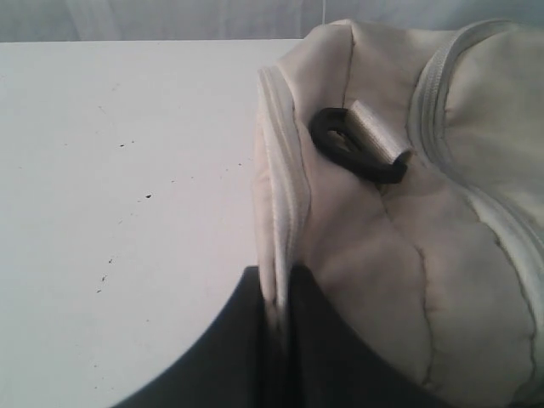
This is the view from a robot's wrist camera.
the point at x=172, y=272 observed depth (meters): 0.34
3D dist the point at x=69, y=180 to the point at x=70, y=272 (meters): 0.11
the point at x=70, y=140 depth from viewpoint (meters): 0.45
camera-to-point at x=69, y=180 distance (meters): 0.41
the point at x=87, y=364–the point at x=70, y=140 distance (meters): 0.25
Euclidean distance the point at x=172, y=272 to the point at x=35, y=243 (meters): 0.12
